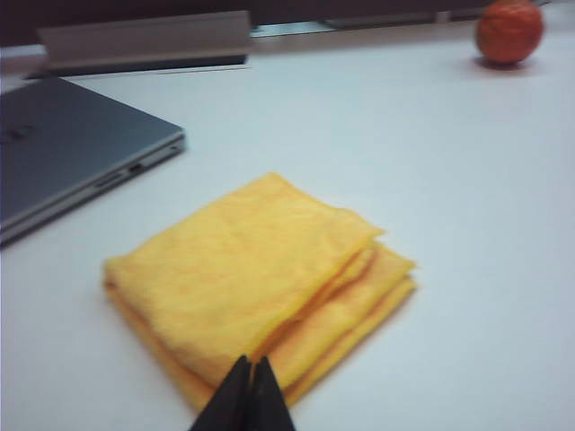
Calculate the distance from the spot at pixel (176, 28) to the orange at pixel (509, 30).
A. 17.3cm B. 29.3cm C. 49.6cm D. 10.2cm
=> C
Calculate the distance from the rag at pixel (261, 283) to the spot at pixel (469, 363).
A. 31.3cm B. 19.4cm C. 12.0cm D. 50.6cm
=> C
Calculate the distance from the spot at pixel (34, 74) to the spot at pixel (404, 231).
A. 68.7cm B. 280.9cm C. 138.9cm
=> A
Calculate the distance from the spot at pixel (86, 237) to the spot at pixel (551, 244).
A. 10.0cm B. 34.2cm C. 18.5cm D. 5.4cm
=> B
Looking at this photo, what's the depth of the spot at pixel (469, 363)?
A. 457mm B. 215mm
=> B
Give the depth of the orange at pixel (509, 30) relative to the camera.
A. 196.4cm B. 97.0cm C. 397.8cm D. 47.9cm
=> D
